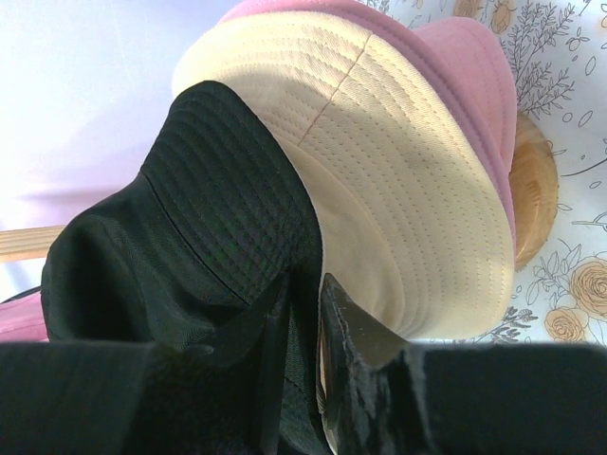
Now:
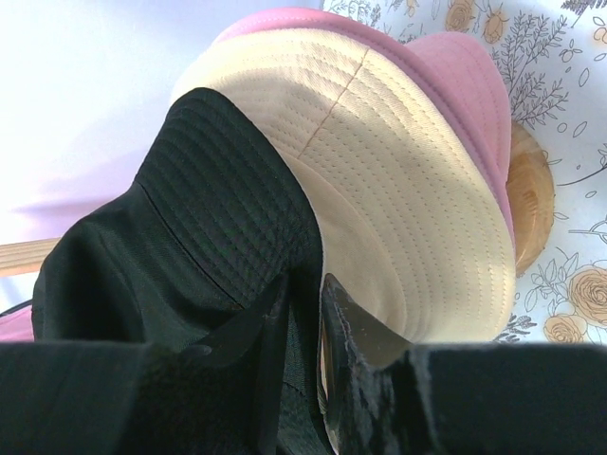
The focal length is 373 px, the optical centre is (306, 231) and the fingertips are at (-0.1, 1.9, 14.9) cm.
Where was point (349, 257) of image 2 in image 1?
[348, 246]
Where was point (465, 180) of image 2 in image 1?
[465, 170]
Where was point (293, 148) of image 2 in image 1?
[293, 135]
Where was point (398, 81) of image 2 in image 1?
[400, 67]
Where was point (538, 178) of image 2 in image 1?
[541, 168]
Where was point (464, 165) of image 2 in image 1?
[465, 154]
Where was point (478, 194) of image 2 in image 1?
[478, 184]
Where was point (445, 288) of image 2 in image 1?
[443, 277]
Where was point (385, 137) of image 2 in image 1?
[386, 125]
